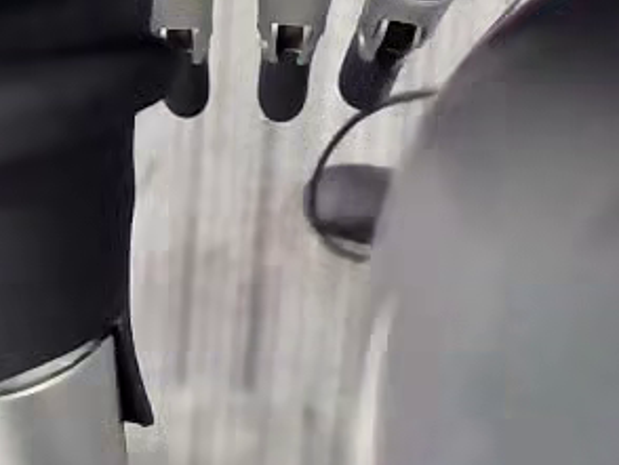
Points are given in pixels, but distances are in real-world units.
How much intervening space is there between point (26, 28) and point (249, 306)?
54.2 centimetres

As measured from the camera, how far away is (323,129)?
58.3 cm

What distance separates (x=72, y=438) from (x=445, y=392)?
0.217 feet

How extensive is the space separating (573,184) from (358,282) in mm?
474

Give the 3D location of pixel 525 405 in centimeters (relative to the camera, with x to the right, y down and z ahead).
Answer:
(4.1, 3.4, 12.8)

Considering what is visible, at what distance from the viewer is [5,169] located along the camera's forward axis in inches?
1.89

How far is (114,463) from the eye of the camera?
0.07m

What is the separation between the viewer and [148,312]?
1.945 feet

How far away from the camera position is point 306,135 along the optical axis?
58.4 cm

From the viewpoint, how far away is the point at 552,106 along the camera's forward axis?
105 millimetres

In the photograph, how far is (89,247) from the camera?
0.06 meters

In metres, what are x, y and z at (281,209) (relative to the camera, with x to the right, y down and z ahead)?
(-0.027, -0.021, 0.582)

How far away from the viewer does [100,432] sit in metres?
0.07

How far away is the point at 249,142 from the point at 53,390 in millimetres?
542

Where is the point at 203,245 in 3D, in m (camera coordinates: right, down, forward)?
(-0.100, 0.011, 0.589)

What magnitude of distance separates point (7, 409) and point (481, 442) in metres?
0.11

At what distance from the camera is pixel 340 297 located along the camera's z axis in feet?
1.87
